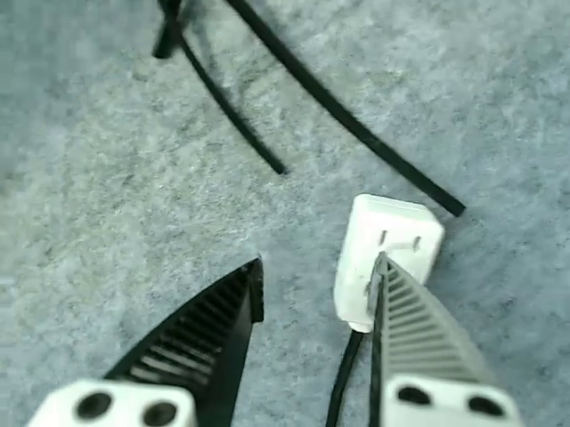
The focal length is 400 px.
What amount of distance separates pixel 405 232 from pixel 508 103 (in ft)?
0.197

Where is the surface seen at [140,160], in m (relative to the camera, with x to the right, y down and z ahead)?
(-0.057, -0.021, 0.159)

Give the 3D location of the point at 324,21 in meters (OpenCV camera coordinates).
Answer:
(0.014, -0.066, 0.140)

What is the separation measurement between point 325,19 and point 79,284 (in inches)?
5.86

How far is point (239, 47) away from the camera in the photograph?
0.472 feet

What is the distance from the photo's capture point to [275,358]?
186 millimetres

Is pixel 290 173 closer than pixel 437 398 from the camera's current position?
No

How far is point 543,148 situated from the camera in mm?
149

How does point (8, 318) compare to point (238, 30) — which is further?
point (8, 318)

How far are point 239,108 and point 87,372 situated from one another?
145 mm

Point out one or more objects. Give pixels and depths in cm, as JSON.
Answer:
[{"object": "socket", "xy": [389, 245], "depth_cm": 14.3}]

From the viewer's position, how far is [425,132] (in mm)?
149

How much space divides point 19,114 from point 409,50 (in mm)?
148

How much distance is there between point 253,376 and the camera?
0.190 metres

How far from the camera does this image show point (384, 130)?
150 mm

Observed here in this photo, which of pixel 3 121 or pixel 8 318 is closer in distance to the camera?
pixel 3 121

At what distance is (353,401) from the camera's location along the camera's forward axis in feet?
0.626

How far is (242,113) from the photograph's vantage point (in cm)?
15.1
